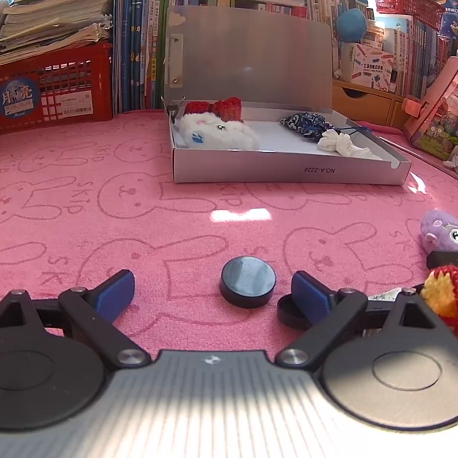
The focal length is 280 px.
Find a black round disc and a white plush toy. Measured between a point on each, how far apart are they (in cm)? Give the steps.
Black round disc: pixel (247, 278), depth ≈ 15.6 cm
White plush toy: pixel (202, 131), depth ≈ 27.9 cm
Difference in the image plane ≈ 12.6 cm
Depth difference = 27.9 - 15.6 = 12.3 cm
Total distance = √(difference in the image plane² + depth difference²) = √(12.6² + 12.3²) = 17.6 cm
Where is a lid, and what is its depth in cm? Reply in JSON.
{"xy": [223, 52], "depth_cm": 42.3}
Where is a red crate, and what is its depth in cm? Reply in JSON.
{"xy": [22, 94], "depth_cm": 37.9}
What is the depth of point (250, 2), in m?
0.413
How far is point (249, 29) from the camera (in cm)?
41.4
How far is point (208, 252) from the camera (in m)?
0.189
